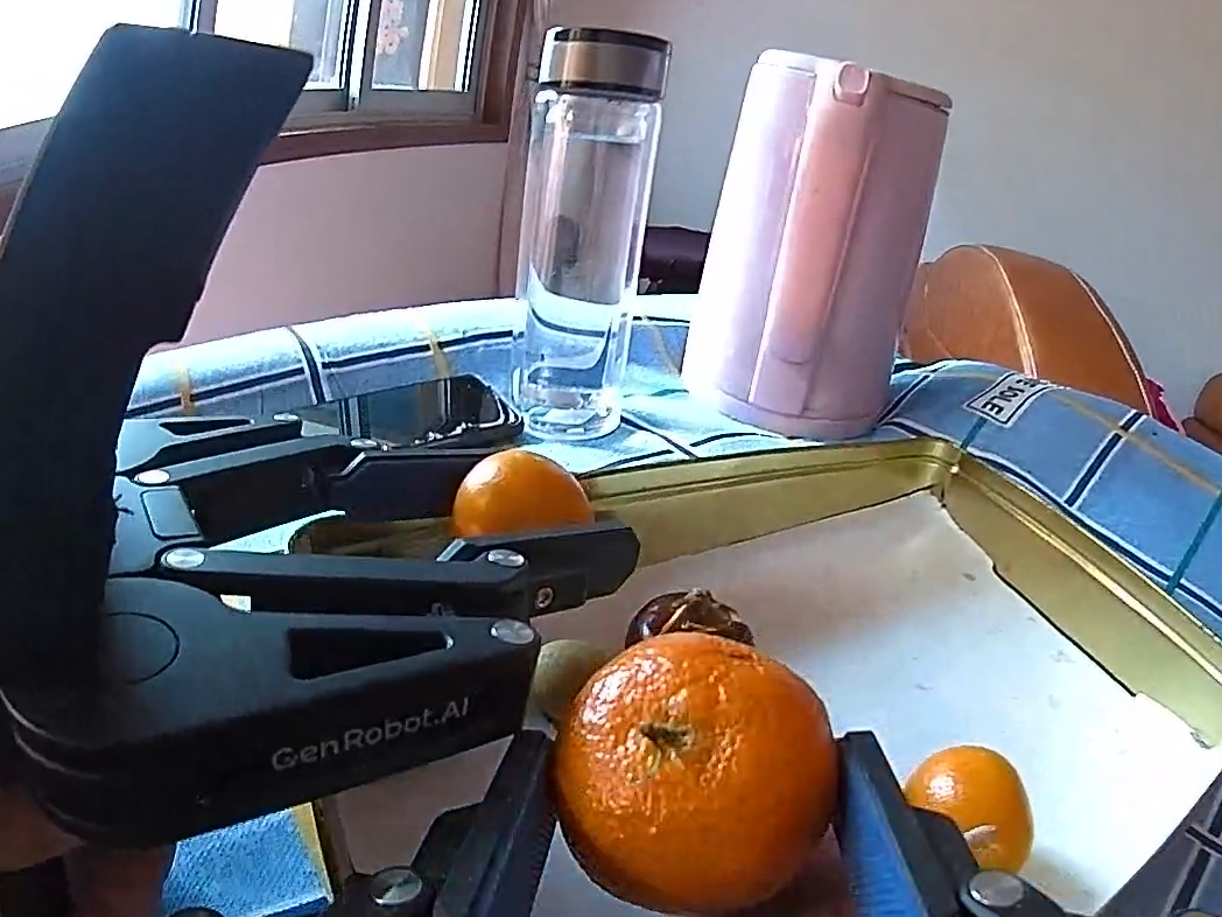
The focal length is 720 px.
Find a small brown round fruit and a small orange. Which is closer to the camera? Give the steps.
Small brown round fruit: pixel (696, 610), depth ≈ 22.0 cm
Small orange: pixel (696, 753), depth ≈ 9.9 cm
Comparison: 9.9 < 22.0
Answer: small orange
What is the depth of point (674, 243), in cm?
201.1
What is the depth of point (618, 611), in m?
0.250
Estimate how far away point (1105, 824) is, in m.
0.197
